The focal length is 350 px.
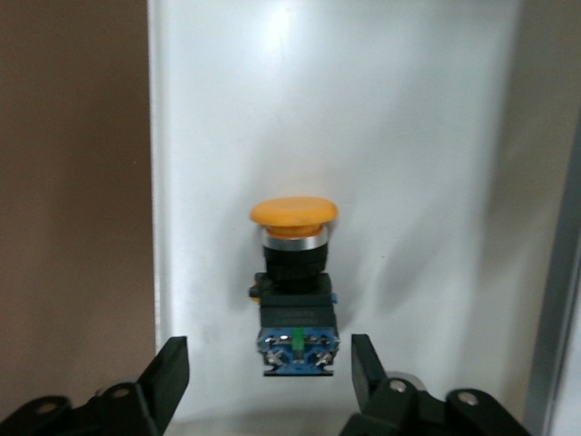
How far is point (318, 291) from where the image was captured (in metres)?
0.233

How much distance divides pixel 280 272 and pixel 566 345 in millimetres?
183

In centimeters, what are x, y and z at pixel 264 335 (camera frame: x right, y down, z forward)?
(-1.8, 7.5, 22.5)

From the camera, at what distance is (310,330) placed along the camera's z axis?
0.727 ft

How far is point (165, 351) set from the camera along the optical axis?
0.448 ft

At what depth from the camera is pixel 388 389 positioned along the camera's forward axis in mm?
108

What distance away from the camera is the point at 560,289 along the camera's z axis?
0.222 meters

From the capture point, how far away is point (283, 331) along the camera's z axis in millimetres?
223

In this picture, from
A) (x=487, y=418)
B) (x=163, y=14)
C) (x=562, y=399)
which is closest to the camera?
(x=487, y=418)

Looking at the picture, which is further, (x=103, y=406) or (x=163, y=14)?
(x=163, y=14)

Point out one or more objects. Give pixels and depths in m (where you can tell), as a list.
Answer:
- drawer floor [409,137]
- button [292,272]: 0.236 m

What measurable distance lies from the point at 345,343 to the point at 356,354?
124 mm

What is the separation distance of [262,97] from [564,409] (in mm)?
283

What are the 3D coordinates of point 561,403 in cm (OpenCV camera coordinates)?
(16.8, 11.5, 21.8)

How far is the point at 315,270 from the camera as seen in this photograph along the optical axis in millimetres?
239

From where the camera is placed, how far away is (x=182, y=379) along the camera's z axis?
146 millimetres

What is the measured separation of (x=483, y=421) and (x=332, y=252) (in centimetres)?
16.7
